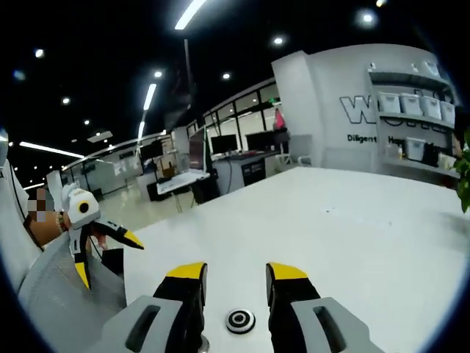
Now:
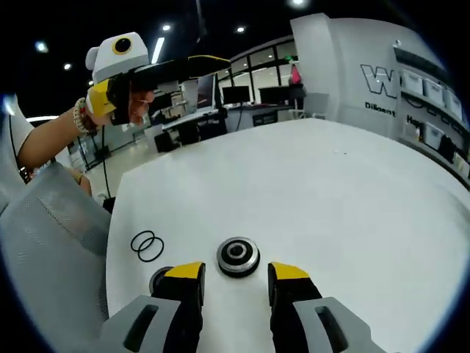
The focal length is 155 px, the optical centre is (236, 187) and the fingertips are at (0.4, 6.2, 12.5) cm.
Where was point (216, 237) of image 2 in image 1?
[222, 307]
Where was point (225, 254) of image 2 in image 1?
[230, 320]
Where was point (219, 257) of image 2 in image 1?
[227, 322]
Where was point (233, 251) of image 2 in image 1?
[236, 319]
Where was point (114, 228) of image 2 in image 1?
[130, 294]
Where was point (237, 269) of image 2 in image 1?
[240, 329]
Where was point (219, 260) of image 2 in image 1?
[226, 324]
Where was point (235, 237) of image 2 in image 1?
[237, 308]
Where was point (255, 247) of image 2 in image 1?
[252, 315]
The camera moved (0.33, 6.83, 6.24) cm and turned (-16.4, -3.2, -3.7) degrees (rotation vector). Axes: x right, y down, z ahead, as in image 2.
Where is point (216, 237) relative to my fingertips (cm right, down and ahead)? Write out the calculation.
Match in image 1: (222, 307)
Lens distortion: too large to triangulate
Depth ≈ 18.5 cm
Right of the camera ≈ -2.5 cm
Down from the camera ≈ 6.3 cm
Offset = (right, down, depth) - fingertips = (-2.5, 6.3, 18.5) - (0.4, 6.2, 12.5) = (-2.9, 0.1, 6.0) cm
Is that point where the fingertips would close? no
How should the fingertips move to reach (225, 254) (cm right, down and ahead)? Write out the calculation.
Match in image 1: (230, 320)
Lens distortion: too large to triangulate
Depth ≈ 14.2 cm
Right of the camera ≈ -1.1 cm
Down from the camera ≈ 6.5 cm
Offset = (right, down, depth) - fingertips = (-1.1, 6.5, 14.2) - (0.4, 6.2, 12.5) = (-1.5, 0.3, 1.7) cm
Is that point where the fingertips would close? no
